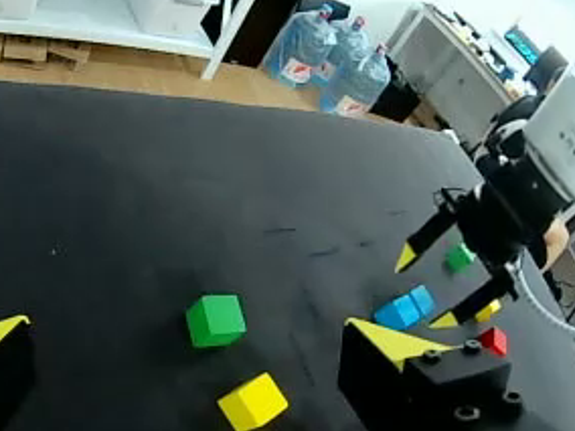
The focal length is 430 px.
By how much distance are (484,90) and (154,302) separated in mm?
3213

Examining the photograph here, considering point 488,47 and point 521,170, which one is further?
point 488,47

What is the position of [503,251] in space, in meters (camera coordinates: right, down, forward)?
(0.193, 0.036, 0.343)

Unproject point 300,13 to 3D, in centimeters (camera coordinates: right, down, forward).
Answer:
(10.3, -100.9, 199.1)

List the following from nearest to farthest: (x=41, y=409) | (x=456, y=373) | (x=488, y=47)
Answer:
(x=456, y=373), (x=41, y=409), (x=488, y=47)

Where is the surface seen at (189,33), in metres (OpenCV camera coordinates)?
(-0.387, -0.755, 1.619)

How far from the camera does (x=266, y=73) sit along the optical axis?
2137mm

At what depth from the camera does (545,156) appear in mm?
312

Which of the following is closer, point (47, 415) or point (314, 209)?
point (47, 415)

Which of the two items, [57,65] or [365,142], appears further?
[57,65]

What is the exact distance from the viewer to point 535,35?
9.237 ft

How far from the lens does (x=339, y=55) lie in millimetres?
2076

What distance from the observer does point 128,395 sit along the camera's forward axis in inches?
9.85

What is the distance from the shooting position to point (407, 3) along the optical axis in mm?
2567

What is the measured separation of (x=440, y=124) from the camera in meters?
3.252

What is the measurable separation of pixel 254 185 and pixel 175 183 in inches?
3.58

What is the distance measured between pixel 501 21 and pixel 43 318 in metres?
3.766

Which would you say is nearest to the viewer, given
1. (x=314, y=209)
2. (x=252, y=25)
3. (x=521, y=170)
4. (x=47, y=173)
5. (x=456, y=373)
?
(x=456, y=373)

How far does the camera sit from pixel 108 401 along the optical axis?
9.43 inches

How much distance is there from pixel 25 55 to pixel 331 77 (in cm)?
149.3

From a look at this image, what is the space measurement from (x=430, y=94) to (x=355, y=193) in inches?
121.34

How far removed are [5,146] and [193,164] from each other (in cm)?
18.1

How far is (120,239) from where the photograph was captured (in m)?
0.314
